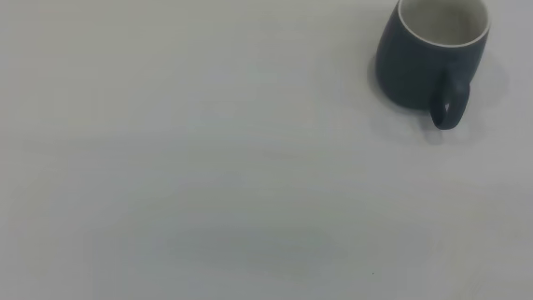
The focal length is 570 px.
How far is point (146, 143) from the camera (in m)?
0.544
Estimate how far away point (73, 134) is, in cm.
54.9
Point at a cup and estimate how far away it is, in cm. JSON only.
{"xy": [439, 73], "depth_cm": 50.8}
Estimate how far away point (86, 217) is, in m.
0.513
